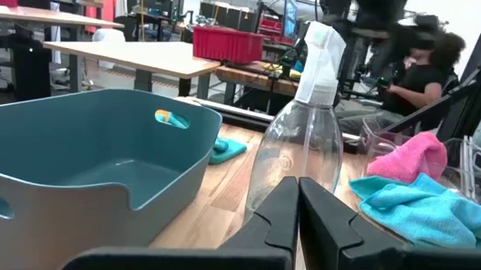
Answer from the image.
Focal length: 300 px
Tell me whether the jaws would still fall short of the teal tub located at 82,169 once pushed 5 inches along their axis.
Yes.
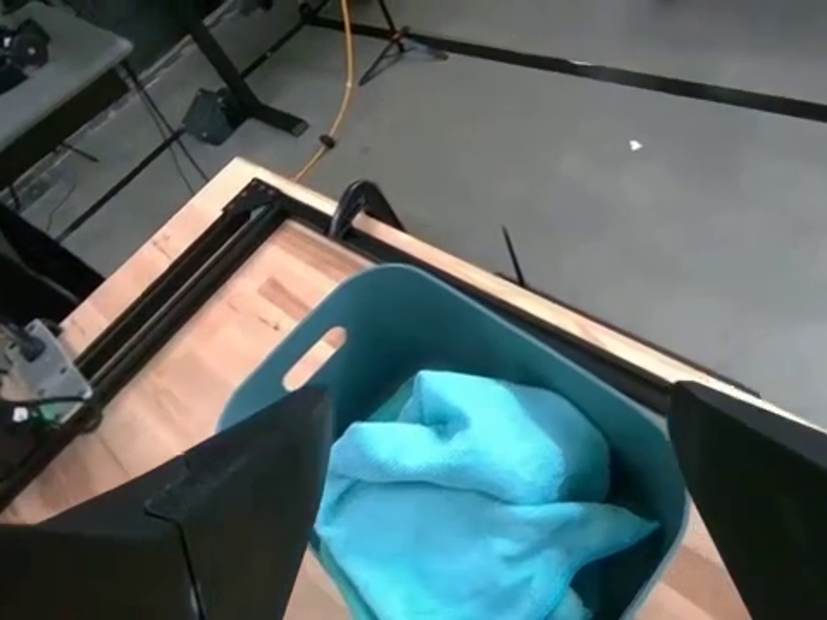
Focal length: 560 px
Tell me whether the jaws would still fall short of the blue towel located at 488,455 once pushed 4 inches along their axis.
Yes.
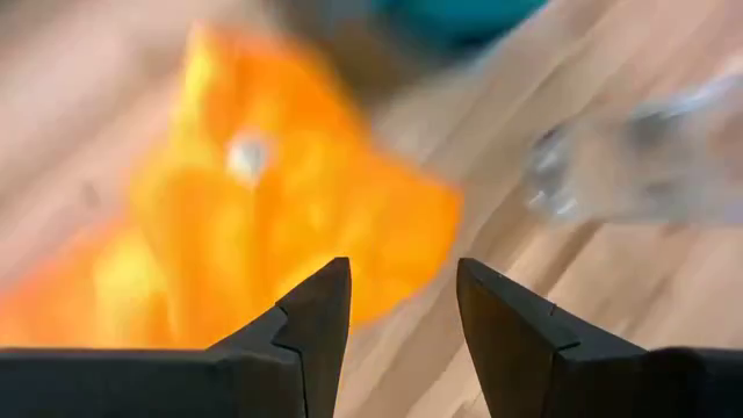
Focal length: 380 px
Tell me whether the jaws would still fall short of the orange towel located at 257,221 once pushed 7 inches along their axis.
No.
